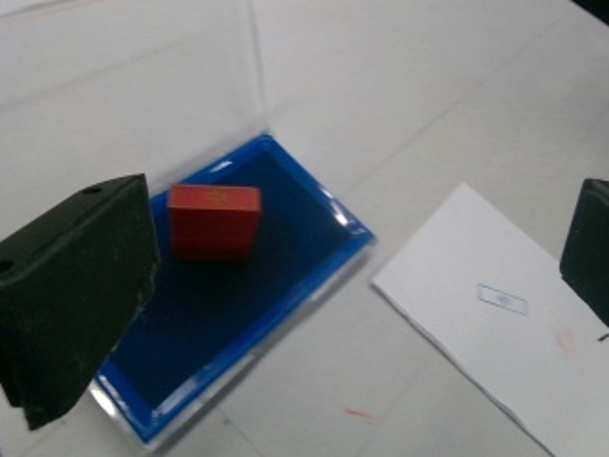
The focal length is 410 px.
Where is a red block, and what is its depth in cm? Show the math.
Pixel: (214, 212)
Edge pixels: (170, 221), (257, 221)
Span in the image = 257 - 170 = 87 px
Physical span ~ 3.2 cm
Distance from the camera = focal length * physical span / span in the image = 410 * 3.2 / 87 = 15.1 cm
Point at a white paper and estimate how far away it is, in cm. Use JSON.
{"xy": [472, 282], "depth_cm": 23.3}
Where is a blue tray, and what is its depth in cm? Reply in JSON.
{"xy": [219, 303], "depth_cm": 17.4}
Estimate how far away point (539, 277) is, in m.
0.25
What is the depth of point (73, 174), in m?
0.20
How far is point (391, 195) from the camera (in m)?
0.25
